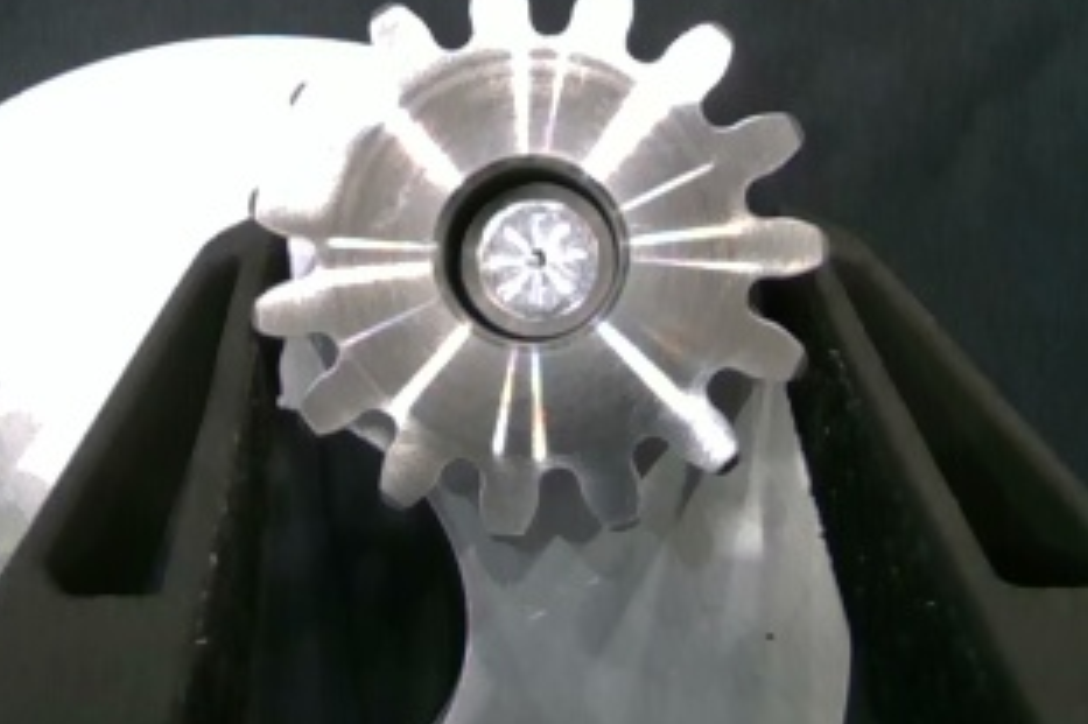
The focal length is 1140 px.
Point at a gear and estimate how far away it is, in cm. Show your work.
Position in the image: (537, 243)
Opposite edges: (394, 422), (730, 38)
Apparent span = sqrt((730 - 394)^2 + (422 - 38)^2) = 510 px
Physical span: about 4.3 cm
Distance = focal length * physical span / apparent span = 1140 * 4.3 / 510 = 9.6 cm
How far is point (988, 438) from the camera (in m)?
0.09
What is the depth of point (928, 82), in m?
0.13
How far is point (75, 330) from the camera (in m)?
0.13
